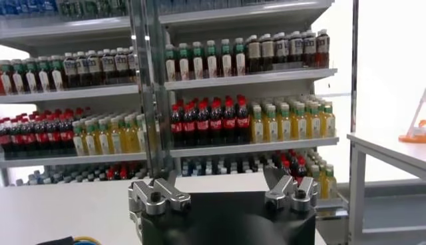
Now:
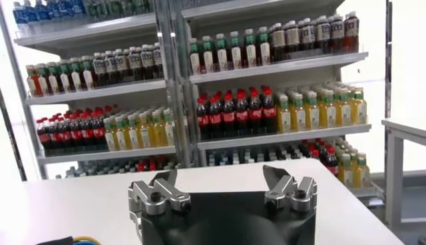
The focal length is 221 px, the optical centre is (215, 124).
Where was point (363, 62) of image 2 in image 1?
[333, 77]
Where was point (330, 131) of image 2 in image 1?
[301, 143]
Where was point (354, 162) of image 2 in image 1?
[323, 173]
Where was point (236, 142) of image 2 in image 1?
[210, 151]
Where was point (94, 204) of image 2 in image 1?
[43, 217]
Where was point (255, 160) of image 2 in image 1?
[228, 169]
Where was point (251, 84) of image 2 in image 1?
[226, 94]
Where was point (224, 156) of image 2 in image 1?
[198, 164]
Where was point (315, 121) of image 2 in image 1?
[287, 132]
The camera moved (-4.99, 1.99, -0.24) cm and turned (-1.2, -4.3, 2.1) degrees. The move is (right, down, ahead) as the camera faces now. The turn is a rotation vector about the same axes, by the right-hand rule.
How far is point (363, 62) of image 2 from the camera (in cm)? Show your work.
Same point in image 1: (333, 77)
Lens distortion: small
Without the rotation = (333, 77) rotated by (1.2, 4.3, -2.1) degrees = (354, 65)
Parallax in x = 354 - 363 = -9 px, too small to triangulate
Depth: about 143.1 cm
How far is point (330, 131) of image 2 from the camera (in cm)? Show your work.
Same point in image 1: (301, 143)
Lens distortion: small
Without the rotation = (301, 143) rotated by (1.2, 4.3, -2.1) degrees = (321, 135)
Parallax in x = 321 - 330 = -9 px, too small to triangulate
Depth: about 109.0 cm
